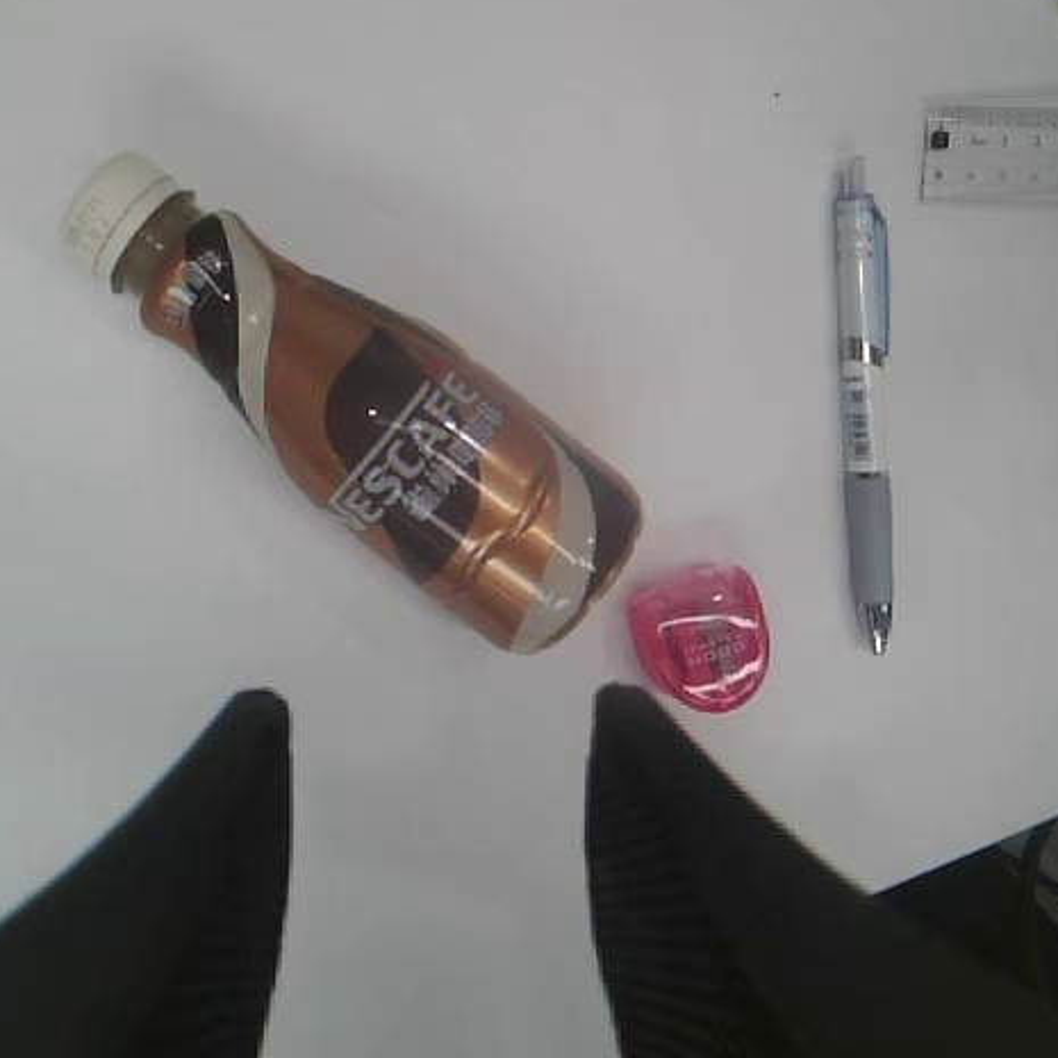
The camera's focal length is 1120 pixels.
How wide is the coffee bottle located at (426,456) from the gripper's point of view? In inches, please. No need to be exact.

2in.

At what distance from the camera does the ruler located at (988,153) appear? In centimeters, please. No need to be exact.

35cm.

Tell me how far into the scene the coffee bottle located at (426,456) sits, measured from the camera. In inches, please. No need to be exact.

11in.

